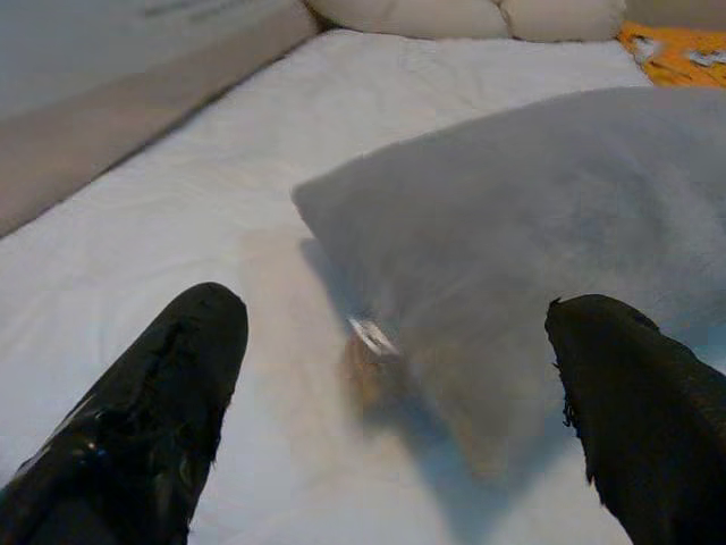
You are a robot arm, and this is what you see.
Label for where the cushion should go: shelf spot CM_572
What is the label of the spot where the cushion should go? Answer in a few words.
Shelf spot CM_572
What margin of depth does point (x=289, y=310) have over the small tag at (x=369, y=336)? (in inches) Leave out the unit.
4.7
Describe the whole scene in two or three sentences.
A soft grey pillow or cushion lies on a white sheet, with a small pale tag at its edge and something brownish beside it. Two black gripper fingers reach in from the lower left and right. Behind are some puffy cream-coloured cushions, an orange patterned cloth at the upper right, and a pale padded side along the left.
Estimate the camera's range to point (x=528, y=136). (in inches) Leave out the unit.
10.6
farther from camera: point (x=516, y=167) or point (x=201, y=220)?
point (x=201, y=220)
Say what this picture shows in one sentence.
Two black gripper fingers are open in front of a grey cushion lying on a white sheet.
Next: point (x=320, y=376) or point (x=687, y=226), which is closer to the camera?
point (x=687, y=226)
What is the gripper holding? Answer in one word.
Nothing
